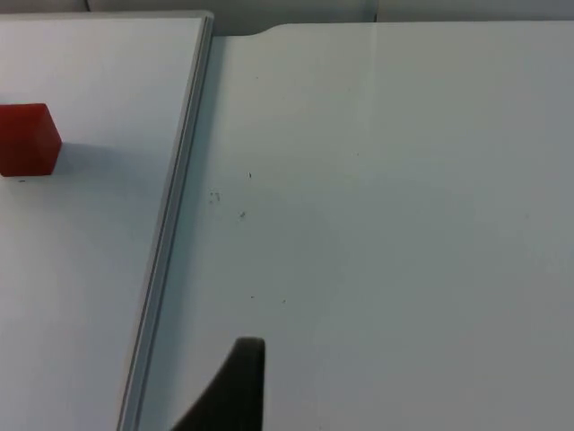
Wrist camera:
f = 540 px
Q1. Range to the spot at pixel (529,367)? In cm, please.
A1. 40.8cm or so.

Q2. Can you tell how much farther the camera is from the spot at pixel (61,161) than from the spot at pixel (348,270)? In cm, please.
A2. About 8.7cm further away.

Q3. Which is nearer to us in this shot, the spot at pixel (138,341) or the spot at pixel (341,195)?
A3. The spot at pixel (138,341) is closer to the camera.

Q4. Depth reading at the spot at pixel (255,174)? In cm, please.
A4. Maybe 54.8cm.

Q5. Not the pixel distance, the real one: how far is the spot at pixel (255,174) from the spot at pixel (348,270)? In cm, please.
A5. About 14.8cm.

